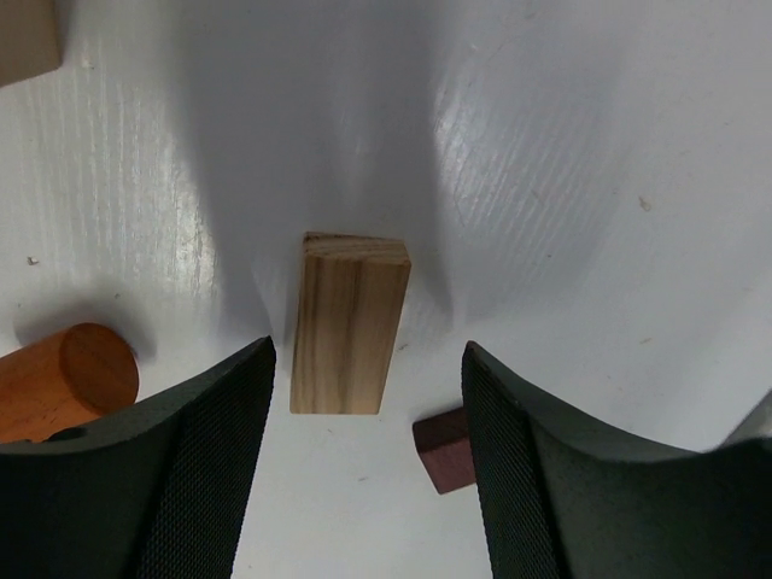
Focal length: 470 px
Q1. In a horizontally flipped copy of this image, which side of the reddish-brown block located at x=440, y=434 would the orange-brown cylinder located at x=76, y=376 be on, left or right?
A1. right

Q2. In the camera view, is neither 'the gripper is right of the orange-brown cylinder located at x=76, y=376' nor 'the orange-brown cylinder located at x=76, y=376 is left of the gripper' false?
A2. yes

